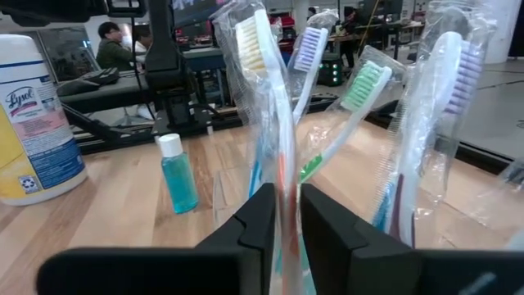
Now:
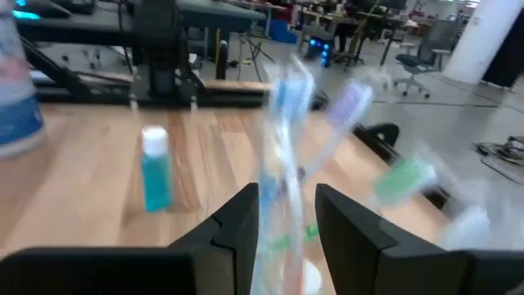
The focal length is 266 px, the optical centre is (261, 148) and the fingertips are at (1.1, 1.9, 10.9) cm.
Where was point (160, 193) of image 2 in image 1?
[185, 197]
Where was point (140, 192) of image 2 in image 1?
[169, 202]
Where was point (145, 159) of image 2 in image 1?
[164, 163]
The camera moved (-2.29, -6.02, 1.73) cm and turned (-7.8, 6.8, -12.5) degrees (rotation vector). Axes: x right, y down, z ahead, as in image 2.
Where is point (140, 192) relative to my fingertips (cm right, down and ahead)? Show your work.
In image 1: (169, 202)
Lens distortion: small
Corrected for the turn = (169, 202) rotated by (7.8, -6.8, 12.5) degrees = (128, 142)
Disparity in y = 142 − 192 = -50 px
Pixels from centre = 142 − 148 = -6 px
Depth = (focal length × move down − pixels from centre × move ahead) ÷ disparity = (266 × (-6.02) − (-6) × 1.73) ÷ (-50) = (-1601.32 − (-10.38)) ÷ (-50) = -1590.94 ÷ (-50) = 31.8 cm
Right of the camera ≈ -14.6 cm
Down from the camera ≈ 5.4 cm
From the fingertips = (right, down, depth) − fingertips = (-14.6, 5.4, 31.8) − (1.1, 1.9, 10.9) = (-15.7, 3.5, 20.9) cm
Between the fingers? no
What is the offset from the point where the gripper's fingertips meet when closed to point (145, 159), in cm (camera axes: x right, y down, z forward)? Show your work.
In image 1: (164, 163)
Lens distortion: small
Corrected for the turn = (164, 163) rotated by (7.8, -6.8, 12.5) degrees = (129, 101)
Disparity in y = 101 − 159 = -58 px
Pixels from centre = 101 − 148 = -47 px
Depth = (focal length × move down − pixels from centre × move ahead) ÷ disparity = (266 × (-6.02) − (-47) × 1.73) ÷ (-58) = (-1601.32 − (-81.31)) ÷ (-58) = -1520.01 ÷ (-58) = 26.2 cm
Right of the camera = (x − centre x) × depth ÷ focal length = (145 − 261) × 26.2 ÷ 266 = -11.4 cm
Down from the camera = (y − centre y) × depth ÷ focal length = (159 − 148) × 26.2 ÷ 266 = 1.1 cm
From the fingertips = (right, down, depth) − fingertips = (-11.4, 1.1, 26.2) − (1.1, 1.9, 10.9) = (-12.5, -0.8, 15.3) cm
Between the fingers? no
